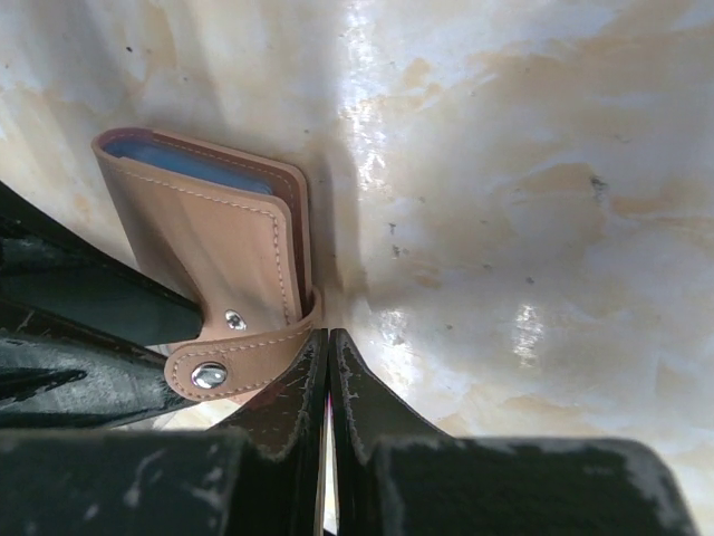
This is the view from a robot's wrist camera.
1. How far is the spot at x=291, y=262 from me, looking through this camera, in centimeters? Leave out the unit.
13.2
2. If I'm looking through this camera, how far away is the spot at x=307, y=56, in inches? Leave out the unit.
4.3
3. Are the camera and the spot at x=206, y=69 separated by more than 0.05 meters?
yep
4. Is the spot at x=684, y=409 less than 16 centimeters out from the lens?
yep
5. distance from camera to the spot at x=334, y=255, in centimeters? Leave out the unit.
14.4
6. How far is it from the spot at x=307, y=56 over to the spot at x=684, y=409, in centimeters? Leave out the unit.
11.9
